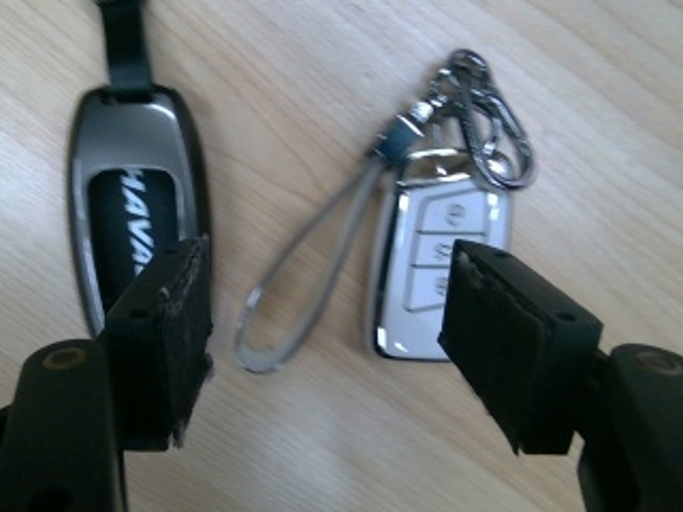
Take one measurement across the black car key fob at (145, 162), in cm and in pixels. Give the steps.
Actual size ≈ 3.6 cm
Edge pixels: (70, 169), (202, 158)
Size in pixels = √((202 - 70)² + (169 - 158)²) = 132 px
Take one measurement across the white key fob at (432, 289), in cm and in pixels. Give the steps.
Actual size ≈ 5.4 cm
Edge pixels: (421, 358), (451, 181)
Size in pixels = √((451 - 421)² + (358 - 181)²) = 180 px
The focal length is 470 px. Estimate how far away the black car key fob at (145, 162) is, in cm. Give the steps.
Distance from the camera = focal length · actual size / size in pixels = 470 · 3.6 / 132 = 12.8 cm
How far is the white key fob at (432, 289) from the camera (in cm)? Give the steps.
Distance from the camera = focal length · actual size / size in pixels = 470 · 5.4 / 180 = 14.1 cm
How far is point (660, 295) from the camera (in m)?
0.163
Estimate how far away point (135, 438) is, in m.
0.074
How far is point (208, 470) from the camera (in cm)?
16.2
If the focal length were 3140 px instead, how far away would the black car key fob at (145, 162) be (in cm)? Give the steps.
Distance from the camera = focal length · actual size / size in pixels = 3140 · 3.6 / 132 = 85.6 cm
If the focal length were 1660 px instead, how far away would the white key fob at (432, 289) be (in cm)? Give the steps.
Distance from the camera = focal length · actual size / size in pixels = 1660 · 5.4 / 180 = 49.8 cm
